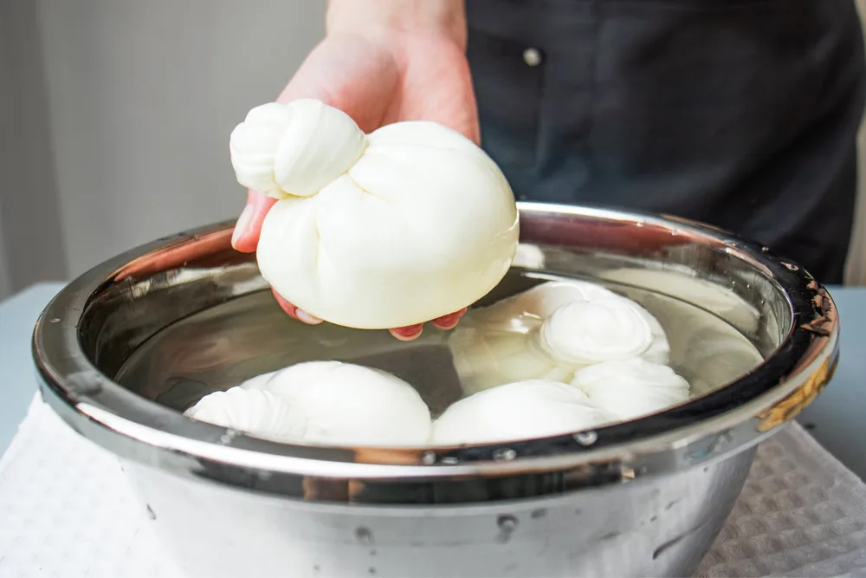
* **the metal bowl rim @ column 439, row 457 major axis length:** 33 cm
